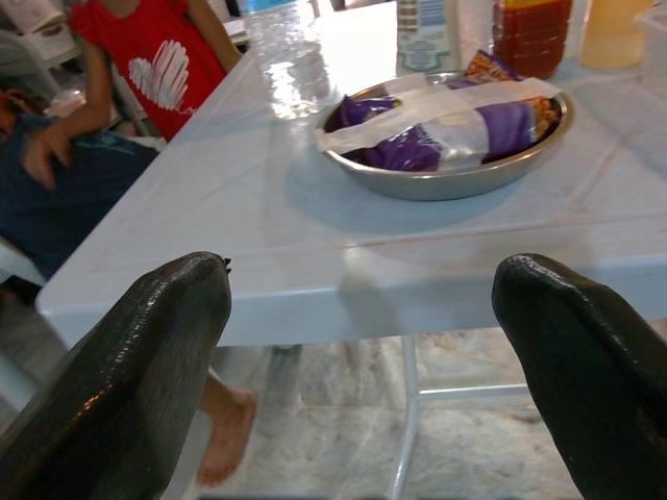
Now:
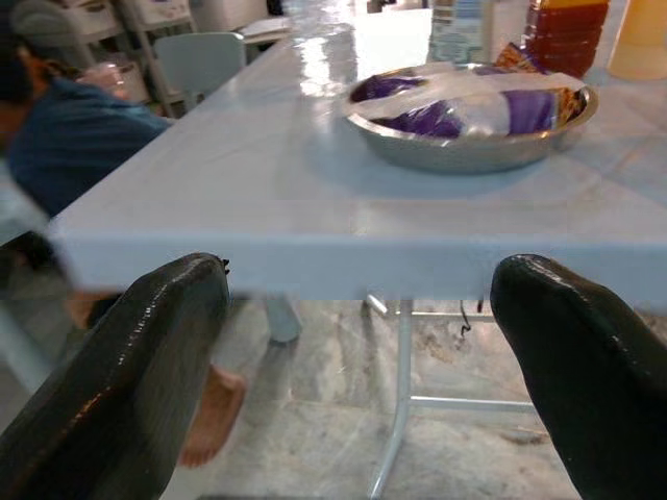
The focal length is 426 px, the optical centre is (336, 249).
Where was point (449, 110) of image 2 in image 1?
[427, 134]
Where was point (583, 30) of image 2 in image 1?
[549, 27]
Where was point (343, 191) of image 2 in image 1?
[330, 229]
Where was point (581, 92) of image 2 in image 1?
[556, 99]
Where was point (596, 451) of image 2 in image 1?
on the gripper
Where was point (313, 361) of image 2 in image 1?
[319, 365]
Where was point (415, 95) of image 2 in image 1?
[390, 119]
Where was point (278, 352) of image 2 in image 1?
[284, 360]
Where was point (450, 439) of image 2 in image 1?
[463, 425]
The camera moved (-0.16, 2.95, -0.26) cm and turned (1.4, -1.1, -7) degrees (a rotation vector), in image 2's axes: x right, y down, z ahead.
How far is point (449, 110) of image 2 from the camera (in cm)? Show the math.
Same point in image 1: (427, 134)
Lens distortion: small
Corrected for the turn = (427, 134) rotated by (-1.4, 1.1, 7) degrees = (448, 157)
Disparity in y = 157 − 110 = 47 px
Pixels from centre = 157 − 249 = -92 px
Depth = (focal length × move down − pixels from centre × move ahead) ÷ disparity = (426 × 2.95 − (-92) × (-0.26)) ÷ 47 = (1256.7 − 23.92) ÷ 47 = 1232.78 ÷ 47 = 26.2 cm
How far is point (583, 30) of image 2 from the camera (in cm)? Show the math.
Same point in image 1: (549, 27)
Lens distortion: small
Corrected for the turn = (549, 27) rotated by (-1.4, 1.1, 7) degrees = (582, 66)
Disparity in y = 66 − 30 = 36 px
Pixels from centre = 66 − 249 = -183 px
Depth = (focal length × move down − pixels from centre × move ahead) ÷ disparity = (426 × 2.95 − (-183) × (-0.26)) ÷ 36 = (1256.7 − 47.58) ÷ 36 = 1209.12 ÷ 36 = 33.6 cm
